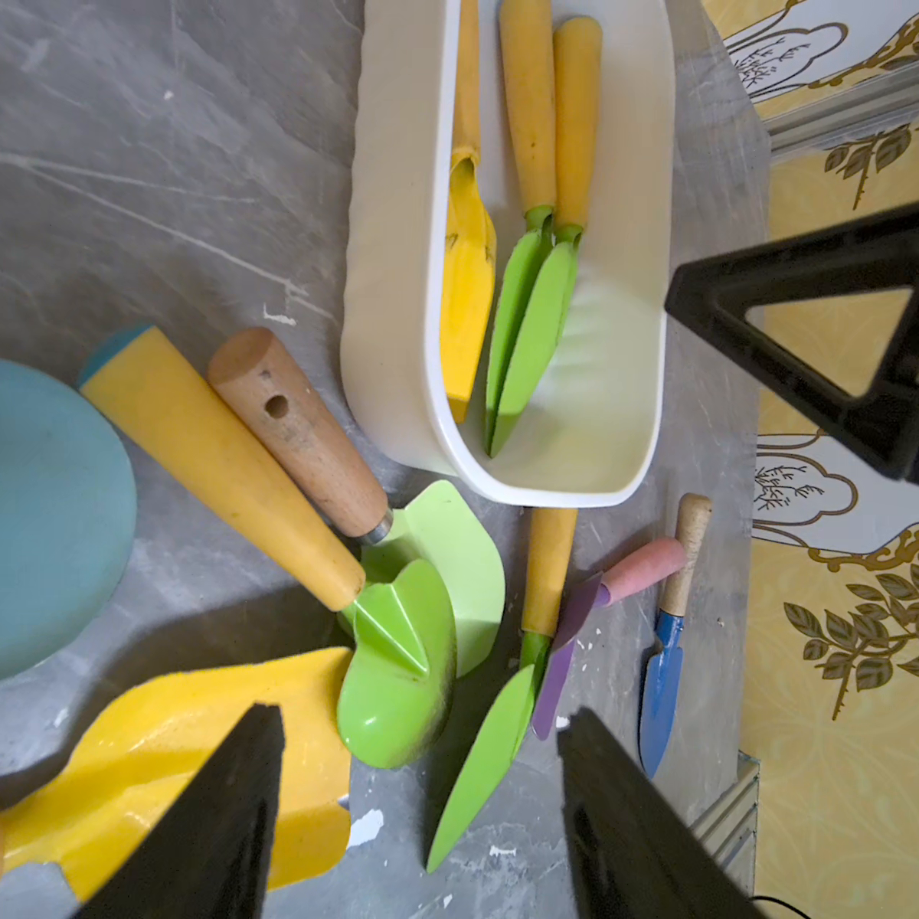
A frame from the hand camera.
### With the white storage box at column 573, row 457 as the reference, is the yellow shovel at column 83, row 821 to its left or right in the image? Answer in JSON.
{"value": "left"}

### To get the green blade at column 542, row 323 over to the yellow shovel, would it have to go right or left in the image? Answer in JSON.
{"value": "left"}

### Taking the yellow shovel as the reference, is the white storage box at column 573, row 457 closer or farther from the camera's point of view? Answer in JSON.
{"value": "farther"}

### depth check: moving the yellow shovel to the green blade, does it go closer to the camera or farther from it? Answer in JSON.
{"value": "farther"}

